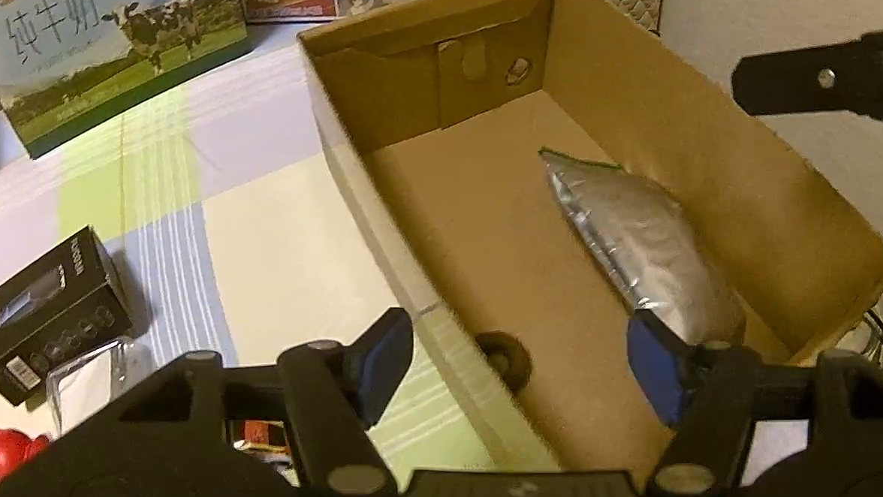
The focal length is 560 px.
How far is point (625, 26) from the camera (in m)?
0.391
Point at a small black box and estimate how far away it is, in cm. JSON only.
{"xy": [59, 308], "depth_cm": 27.1}
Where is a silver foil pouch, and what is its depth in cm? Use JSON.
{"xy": [627, 220], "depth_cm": 35.7}
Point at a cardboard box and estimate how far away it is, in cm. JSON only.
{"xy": [447, 91], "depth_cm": 45.4}
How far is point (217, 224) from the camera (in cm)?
39.7
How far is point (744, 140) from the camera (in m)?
0.333
